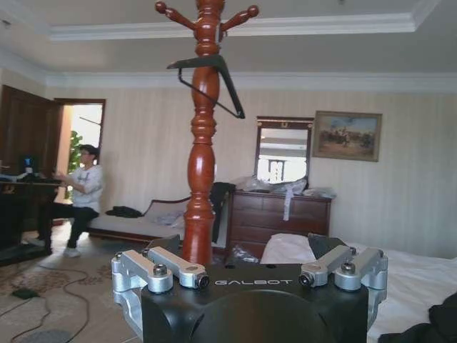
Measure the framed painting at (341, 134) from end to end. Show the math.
Real size: about 80.3 cm
Opposite edges: (314, 133), (379, 137)
Apparent size = sqrt((379 - 314)^2 + (137 - 133)^2) = 65 px
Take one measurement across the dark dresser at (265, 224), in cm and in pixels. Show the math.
Real size: about 111.1 cm
Opposite edges: (230, 222), (328, 230)
Apparent size = sqrt((328 - 230)^2 + (230 - 222)^2) = 98 px
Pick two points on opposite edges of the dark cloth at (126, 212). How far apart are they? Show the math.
Real size: about 43.0 cm
Opposite edges: (110, 210), (141, 214)
Apparent size = sqrt((141 - 110)^2 + (214 - 210)^2) = 31 px
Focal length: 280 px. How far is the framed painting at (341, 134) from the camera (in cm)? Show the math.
Distance = focal length * real size / apparent size = 280 * 80.3 / 65 = 345.9 cm
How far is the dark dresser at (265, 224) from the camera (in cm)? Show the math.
Distance = focal length * real size / apparent size = 280 * 111.1 / 98 = 317.4 cm
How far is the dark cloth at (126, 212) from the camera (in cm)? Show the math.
Distance = focal length * real size / apparent size = 280 * 43.0 / 31 = 388.4 cm
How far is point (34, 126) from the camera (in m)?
4.140
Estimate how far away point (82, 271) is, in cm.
259.5
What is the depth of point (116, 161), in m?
4.202
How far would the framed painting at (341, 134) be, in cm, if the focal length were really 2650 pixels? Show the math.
Distance = focal length * real size / apparent size = 2650 * 80.3 / 65 = 3273.8 cm
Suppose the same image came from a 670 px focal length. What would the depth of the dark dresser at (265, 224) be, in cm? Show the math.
Distance = focal length * real size / apparent size = 670 * 111.1 / 98 = 759.6 cm
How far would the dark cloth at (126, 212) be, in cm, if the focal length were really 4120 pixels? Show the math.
Distance = focal length * real size / apparent size = 4120 * 43.0 / 31 = 5714.8 cm
